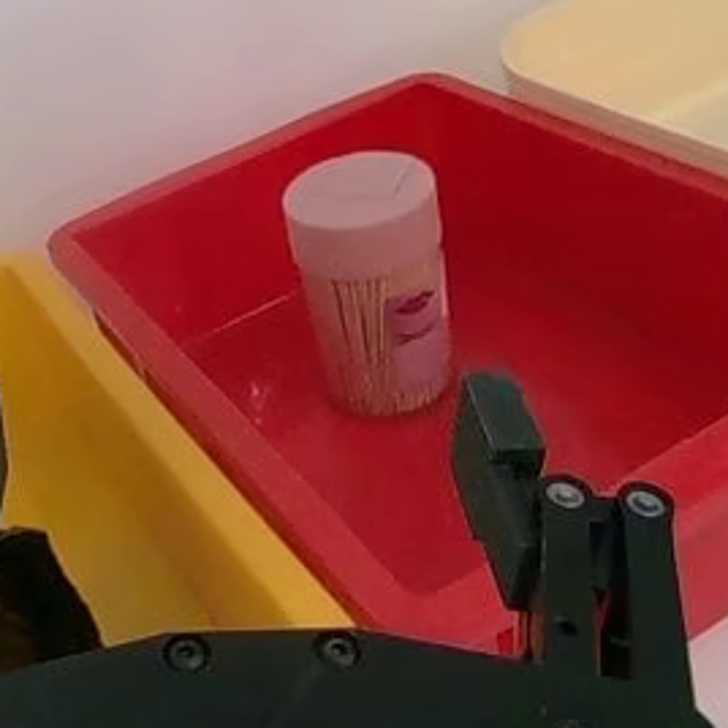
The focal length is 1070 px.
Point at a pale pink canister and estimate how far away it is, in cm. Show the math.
Position in the image: (362, 213)
Opposite edges: (353, 156), (395, 411)
Span in the image = sqrt((395 - 353)^2 + (411 - 156)^2) = 258 px
Actual span: about 9.1 cm
Distance from the camera = focal length * actual span / span in the image = 1070 * 9.1 / 258 = 37.7 cm
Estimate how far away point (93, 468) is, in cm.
38.8
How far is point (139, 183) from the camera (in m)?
0.465
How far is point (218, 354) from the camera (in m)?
0.441
